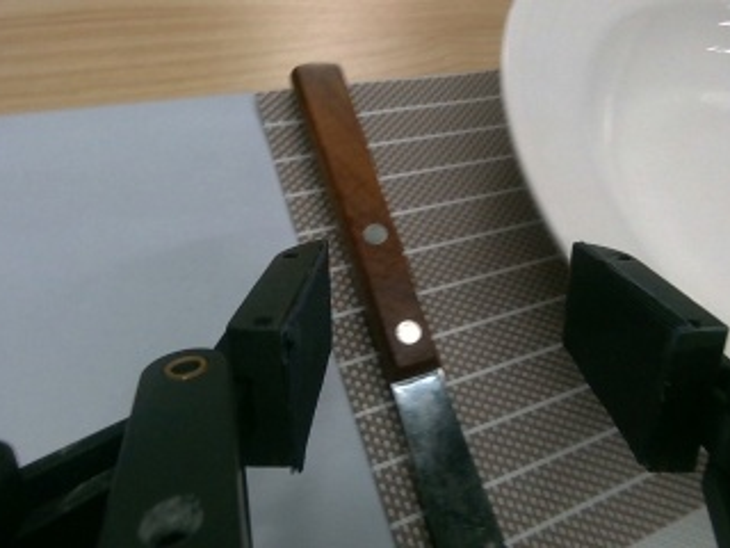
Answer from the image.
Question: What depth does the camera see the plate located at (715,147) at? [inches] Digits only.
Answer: 7

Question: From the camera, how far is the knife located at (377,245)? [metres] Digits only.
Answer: 0.13

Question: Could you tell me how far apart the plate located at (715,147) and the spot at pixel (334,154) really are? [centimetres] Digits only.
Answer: 14

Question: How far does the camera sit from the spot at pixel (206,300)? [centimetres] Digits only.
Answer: 13

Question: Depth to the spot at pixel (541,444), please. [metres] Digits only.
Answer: 0.12

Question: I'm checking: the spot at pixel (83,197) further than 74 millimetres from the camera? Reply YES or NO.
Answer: YES

